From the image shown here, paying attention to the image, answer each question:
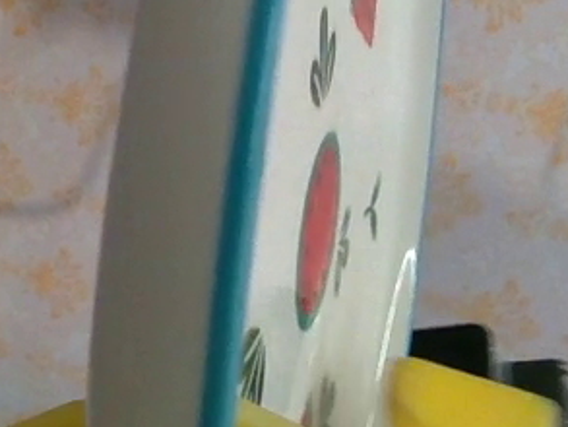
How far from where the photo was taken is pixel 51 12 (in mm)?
513

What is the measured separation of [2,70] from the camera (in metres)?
0.530

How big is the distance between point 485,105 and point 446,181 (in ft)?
0.180

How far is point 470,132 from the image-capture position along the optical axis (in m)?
0.514

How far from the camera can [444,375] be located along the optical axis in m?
0.180

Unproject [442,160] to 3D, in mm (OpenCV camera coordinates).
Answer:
(102, -36, 521)

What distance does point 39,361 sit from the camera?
60.6 centimetres

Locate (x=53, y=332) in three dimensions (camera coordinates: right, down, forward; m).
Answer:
(-0.183, 0.096, 0.596)

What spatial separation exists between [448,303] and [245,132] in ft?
1.685

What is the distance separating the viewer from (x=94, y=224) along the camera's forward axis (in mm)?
563

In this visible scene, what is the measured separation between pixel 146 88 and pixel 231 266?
0.015m

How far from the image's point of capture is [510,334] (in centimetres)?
55.4

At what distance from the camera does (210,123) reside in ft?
0.182

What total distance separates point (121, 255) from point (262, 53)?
18 millimetres

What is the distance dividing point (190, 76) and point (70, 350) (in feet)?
1.902

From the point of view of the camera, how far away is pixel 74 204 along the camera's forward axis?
55.9cm

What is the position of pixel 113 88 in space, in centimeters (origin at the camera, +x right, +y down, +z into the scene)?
(-12.1, -8.9, 52.8)
